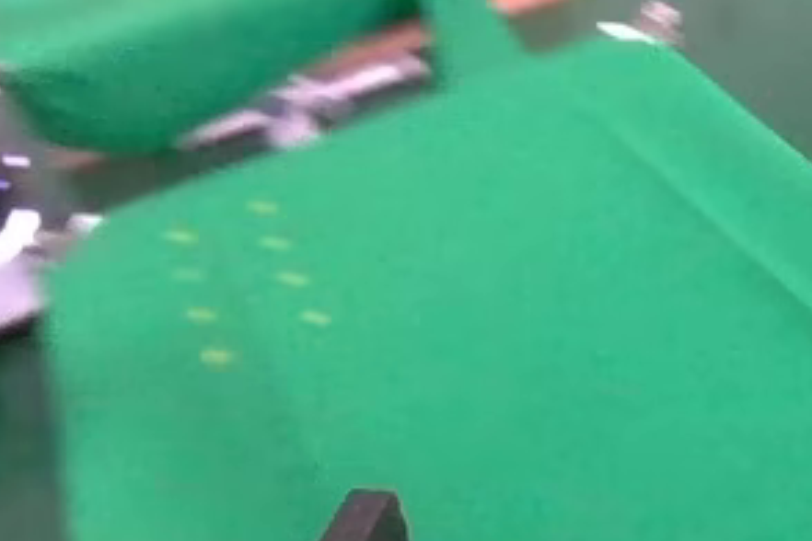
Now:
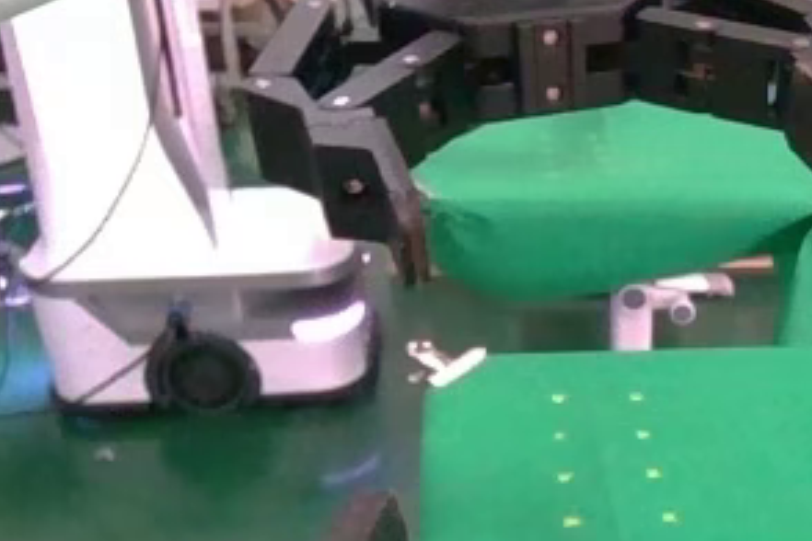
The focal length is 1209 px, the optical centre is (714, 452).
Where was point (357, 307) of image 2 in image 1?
[23, 215]
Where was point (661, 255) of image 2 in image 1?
[278, 49]
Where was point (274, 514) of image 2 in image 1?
[18, 457]
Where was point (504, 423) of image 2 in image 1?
[132, 287]
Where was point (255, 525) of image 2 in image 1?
[1, 475]
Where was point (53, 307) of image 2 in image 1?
out of view
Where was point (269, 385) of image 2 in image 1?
out of view
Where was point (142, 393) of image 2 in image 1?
out of view
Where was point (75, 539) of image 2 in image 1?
out of view
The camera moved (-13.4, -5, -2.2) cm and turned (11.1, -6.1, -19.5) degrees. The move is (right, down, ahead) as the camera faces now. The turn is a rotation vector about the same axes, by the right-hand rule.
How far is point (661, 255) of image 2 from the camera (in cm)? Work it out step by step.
Match in image 1: (278, 49)
Lens distortion: small
With the camera's turn undone = (278, 49) rotated by (-11.1, 6.1, 19.5) degrees = (543, 209)
Parallax in x = 543 − 661 = -118 px
Pixels from centre = 543 − 714 = -171 px
Depth = (focal length × move right − pixels from centre × move ahead) ÷ parallax = (1209 × (-13.4) − (-171) × (-2.2)) ÷ (-118) = (-16200.6 − 376.2) ÷ (-118) = -16576.8 ÷ (-118) = 140.5 cm
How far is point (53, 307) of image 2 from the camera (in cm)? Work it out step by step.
Match in image 1: out of view, so can't triangulate
Depth ≈ 170.7 cm
